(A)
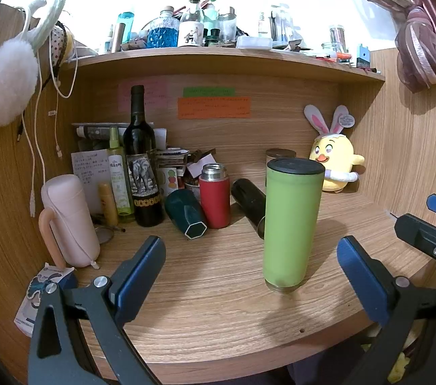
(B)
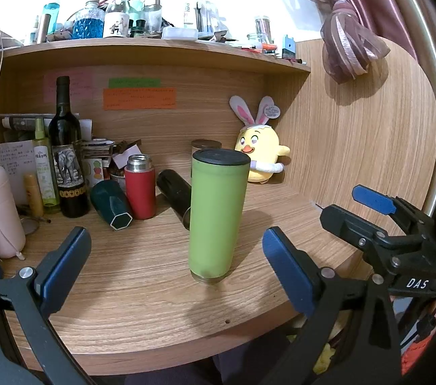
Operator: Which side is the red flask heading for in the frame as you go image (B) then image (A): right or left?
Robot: Right
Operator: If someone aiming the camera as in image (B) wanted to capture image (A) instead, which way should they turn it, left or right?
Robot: Left
